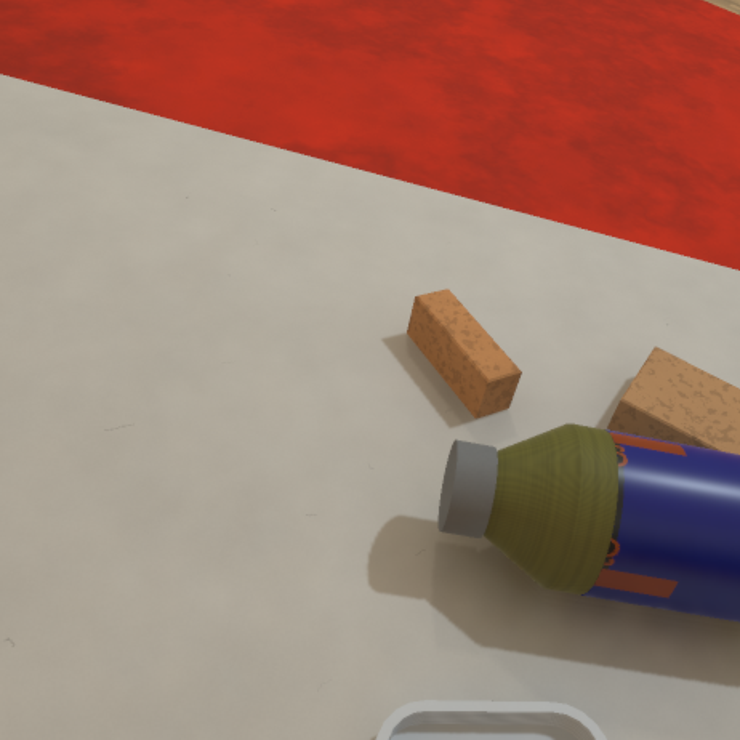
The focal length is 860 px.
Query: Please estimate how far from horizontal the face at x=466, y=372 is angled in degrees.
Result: 89°
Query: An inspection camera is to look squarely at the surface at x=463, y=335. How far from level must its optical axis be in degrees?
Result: 89°
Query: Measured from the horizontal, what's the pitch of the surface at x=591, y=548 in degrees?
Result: 65°
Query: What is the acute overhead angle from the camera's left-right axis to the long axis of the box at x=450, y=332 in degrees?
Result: 61°
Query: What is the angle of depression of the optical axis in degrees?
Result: 43°
